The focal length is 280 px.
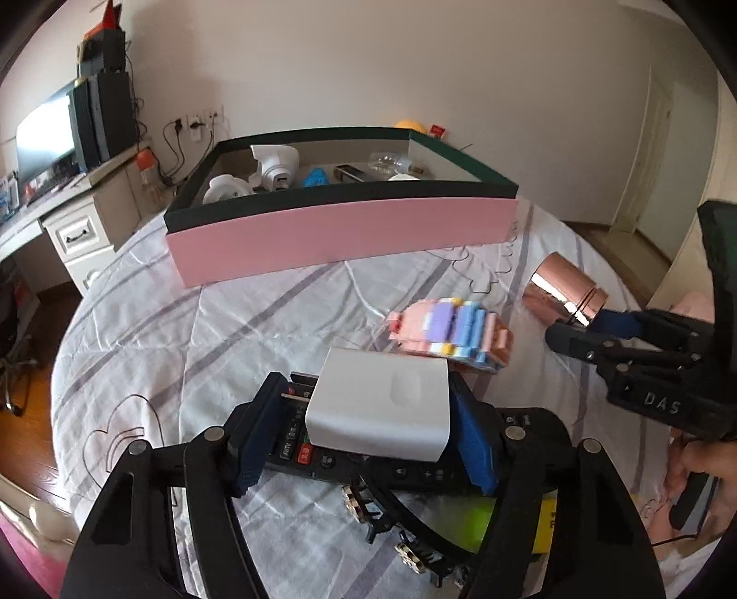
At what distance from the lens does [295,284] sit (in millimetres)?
182

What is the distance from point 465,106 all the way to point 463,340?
4.993 ft

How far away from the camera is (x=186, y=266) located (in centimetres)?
16.6

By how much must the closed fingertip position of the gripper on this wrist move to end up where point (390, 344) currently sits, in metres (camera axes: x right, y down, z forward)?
(0.016, -0.012, 0.020)

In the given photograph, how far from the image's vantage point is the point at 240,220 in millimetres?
159

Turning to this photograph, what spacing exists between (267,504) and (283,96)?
51.12 inches

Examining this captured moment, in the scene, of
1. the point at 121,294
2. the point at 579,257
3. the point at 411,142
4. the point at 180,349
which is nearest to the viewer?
the point at 180,349

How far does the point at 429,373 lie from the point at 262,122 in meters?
1.27

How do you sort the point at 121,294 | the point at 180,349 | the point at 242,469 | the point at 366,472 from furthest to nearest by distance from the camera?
the point at 121,294
the point at 180,349
the point at 366,472
the point at 242,469

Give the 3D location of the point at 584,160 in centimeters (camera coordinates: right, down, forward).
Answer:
(173.0, -110.7, 146.9)

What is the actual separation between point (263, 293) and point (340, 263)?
0.06 meters

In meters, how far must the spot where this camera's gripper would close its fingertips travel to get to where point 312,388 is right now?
0.02

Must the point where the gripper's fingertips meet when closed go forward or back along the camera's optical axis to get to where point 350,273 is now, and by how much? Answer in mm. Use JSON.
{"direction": "forward", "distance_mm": 63}

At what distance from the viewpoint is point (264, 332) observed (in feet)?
0.49

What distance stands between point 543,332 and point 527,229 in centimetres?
15.3

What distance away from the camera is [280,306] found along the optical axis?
6.55 inches

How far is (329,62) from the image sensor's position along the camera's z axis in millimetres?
867

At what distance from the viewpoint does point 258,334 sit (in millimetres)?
149

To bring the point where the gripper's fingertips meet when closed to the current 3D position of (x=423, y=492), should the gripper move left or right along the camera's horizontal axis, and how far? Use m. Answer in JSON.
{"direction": "right", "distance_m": 0.024}

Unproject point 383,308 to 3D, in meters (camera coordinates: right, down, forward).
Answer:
(0.013, 0.003, 0.170)

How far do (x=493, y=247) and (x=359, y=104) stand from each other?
45.85 inches

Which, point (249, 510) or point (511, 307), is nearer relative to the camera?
point (249, 510)

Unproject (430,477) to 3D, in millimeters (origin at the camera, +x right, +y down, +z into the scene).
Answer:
(26, 65, 90)

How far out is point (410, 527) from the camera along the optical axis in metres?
0.07

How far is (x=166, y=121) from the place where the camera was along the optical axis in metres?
0.82

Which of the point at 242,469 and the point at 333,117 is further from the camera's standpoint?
the point at 333,117

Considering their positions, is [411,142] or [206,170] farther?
[411,142]
